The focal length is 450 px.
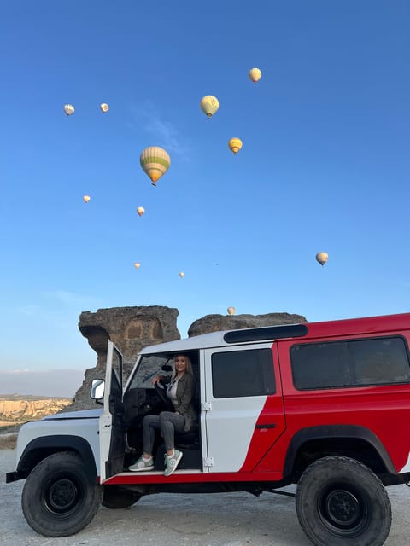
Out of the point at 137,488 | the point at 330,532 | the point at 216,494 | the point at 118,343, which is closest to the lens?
the point at 330,532

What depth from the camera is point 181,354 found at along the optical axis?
5.62m

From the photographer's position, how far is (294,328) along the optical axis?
515 cm

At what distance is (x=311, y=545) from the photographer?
4781mm

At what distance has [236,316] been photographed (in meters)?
28.2

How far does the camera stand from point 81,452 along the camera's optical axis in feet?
17.8

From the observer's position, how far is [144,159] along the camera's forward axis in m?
23.8

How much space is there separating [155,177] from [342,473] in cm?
2098

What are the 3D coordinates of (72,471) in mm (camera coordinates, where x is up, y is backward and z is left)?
(-2392, -5465, 1600)

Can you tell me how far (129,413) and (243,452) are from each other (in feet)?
5.36

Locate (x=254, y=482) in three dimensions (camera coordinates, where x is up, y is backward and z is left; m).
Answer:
(-2.34, -5.07, -0.56)

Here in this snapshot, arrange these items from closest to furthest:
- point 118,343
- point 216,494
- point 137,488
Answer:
point 137,488, point 216,494, point 118,343

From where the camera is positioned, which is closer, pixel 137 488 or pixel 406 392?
pixel 406 392

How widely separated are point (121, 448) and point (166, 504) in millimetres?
2160

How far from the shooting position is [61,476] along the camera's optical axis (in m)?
5.51

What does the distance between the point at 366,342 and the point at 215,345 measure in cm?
167

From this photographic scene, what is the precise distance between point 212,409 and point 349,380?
5.03 feet

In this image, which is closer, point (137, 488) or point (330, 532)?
point (330, 532)

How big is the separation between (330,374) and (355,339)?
1.53ft

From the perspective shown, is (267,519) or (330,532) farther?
(267,519)

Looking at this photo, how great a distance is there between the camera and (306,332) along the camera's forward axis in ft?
16.6

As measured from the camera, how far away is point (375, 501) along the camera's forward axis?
4348mm

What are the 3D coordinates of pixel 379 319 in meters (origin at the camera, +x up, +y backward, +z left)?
(-0.50, -4.89, -1.88)
